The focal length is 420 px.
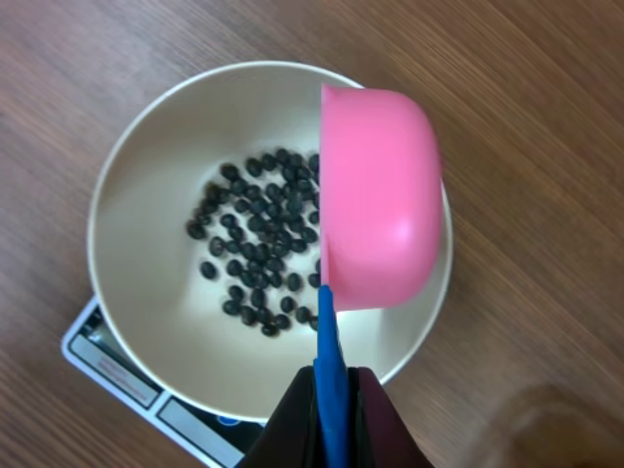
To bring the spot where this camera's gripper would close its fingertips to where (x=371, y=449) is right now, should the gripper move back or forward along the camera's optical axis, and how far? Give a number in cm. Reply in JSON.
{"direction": "back", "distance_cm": 3.5}

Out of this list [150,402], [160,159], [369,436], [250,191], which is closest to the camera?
[369,436]

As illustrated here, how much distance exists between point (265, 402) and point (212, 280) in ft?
0.278

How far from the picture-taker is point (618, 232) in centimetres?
30.0

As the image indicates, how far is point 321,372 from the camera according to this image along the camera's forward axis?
7.8 centimetres

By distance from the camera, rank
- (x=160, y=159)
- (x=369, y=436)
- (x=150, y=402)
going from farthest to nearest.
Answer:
(x=150, y=402), (x=160, y=159), (x=369, y=436)

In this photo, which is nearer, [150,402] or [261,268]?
[261,268]

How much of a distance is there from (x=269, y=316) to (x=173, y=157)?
0.348ft

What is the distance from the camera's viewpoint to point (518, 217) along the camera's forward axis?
0.983 ft

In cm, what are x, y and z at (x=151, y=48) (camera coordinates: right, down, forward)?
(-11.2, -13.0, 30.0)

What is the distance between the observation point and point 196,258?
0.260m

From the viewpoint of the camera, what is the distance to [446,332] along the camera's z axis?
30.0 centimetres

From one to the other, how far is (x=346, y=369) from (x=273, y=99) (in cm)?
17.2

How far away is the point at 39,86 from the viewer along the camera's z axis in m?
0.300

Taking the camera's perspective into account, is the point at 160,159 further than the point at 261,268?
No

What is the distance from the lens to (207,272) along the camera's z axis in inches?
10.19

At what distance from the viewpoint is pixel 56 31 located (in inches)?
11.82

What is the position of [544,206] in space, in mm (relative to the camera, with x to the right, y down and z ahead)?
(171, -21, 300)

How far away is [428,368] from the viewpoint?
300 mm

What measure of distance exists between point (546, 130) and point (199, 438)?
0.326 metres

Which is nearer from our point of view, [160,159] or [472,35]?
[160,159]

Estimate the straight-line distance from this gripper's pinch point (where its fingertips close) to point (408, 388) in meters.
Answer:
0.229

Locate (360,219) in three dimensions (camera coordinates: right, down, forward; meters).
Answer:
(0.014, -0.004, 0.117)

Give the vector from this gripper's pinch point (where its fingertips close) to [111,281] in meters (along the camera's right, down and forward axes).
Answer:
(-0.100, -0.012, 0.110)

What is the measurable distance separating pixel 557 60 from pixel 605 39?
1.61 inches

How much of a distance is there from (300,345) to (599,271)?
0.229 meters

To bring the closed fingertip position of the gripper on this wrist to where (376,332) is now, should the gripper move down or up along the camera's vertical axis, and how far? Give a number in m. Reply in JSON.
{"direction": "down", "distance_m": 0.020}
